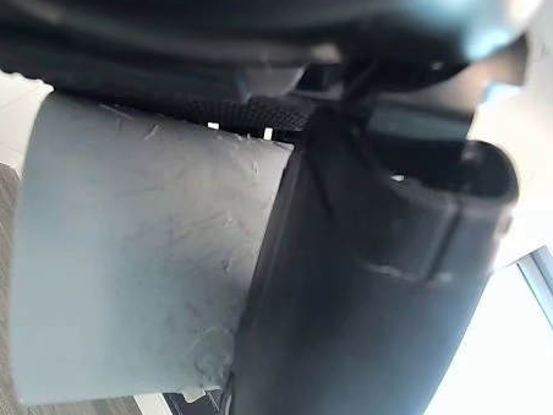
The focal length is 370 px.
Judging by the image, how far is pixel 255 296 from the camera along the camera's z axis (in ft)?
0.248

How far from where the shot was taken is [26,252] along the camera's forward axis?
7.5 cm

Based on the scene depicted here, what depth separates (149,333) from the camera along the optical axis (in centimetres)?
8.2

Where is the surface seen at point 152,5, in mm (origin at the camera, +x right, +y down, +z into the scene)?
(-16, -26, 47)

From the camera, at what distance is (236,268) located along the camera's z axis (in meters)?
0.087

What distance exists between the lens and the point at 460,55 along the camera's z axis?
0.183 feet

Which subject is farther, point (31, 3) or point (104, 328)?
point (104, 328)

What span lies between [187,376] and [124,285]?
26mm

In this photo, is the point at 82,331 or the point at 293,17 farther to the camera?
the point at 82,331

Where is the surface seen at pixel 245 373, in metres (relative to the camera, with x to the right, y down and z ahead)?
(-0.007, 0.034, 0.075)

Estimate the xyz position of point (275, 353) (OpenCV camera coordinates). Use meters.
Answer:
(0.000, 0.026, 0.067)

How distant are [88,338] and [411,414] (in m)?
0.066

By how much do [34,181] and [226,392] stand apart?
0.061m

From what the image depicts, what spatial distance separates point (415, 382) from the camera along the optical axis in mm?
61

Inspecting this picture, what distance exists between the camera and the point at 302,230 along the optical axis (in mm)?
62

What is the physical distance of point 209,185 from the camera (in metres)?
0.088

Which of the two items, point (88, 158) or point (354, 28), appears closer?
point (354, 28)

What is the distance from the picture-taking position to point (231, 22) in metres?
0.048

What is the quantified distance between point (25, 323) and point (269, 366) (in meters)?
0.054

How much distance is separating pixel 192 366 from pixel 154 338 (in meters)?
0.011

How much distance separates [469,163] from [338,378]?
0.131ft
